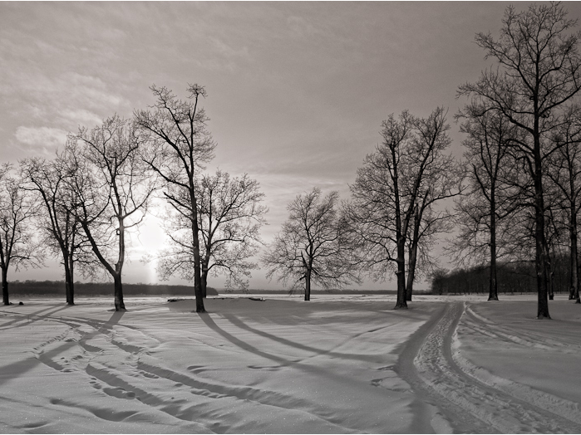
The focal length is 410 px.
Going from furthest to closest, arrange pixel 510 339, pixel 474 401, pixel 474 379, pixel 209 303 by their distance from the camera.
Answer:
pixel 209 303, pixel 510 339, pixel 474 379, pixel 474 401

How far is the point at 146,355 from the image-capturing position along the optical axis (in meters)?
9.52

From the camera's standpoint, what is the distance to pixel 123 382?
7.17m

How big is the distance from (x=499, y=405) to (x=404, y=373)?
2042mm

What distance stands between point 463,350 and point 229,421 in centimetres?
653

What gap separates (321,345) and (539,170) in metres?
12.7

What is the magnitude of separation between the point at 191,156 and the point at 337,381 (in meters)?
18.9

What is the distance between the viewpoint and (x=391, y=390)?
21.0 ft

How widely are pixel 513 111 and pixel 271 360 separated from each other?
15.1 meters

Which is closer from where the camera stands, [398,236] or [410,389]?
[410,389]

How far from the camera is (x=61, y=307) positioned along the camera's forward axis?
30.4 m

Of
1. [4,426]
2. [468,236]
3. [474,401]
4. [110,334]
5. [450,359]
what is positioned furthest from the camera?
[468,236]

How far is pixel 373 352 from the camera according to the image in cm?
962

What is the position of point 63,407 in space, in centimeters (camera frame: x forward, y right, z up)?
(566, -317, -265)

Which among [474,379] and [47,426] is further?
[474,379]

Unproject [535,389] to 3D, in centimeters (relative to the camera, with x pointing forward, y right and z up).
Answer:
(622, 377, -265)

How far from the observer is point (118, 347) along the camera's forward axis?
11020 millimetres

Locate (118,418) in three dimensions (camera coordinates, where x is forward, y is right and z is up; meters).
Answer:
(5.31, -2.25, -2.64)

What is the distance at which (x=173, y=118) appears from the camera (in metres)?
23.7

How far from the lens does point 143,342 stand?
1161cm

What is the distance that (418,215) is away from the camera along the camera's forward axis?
88.2 ft

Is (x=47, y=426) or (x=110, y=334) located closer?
(x=47, y=426)

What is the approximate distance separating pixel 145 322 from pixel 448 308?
17.2 meters
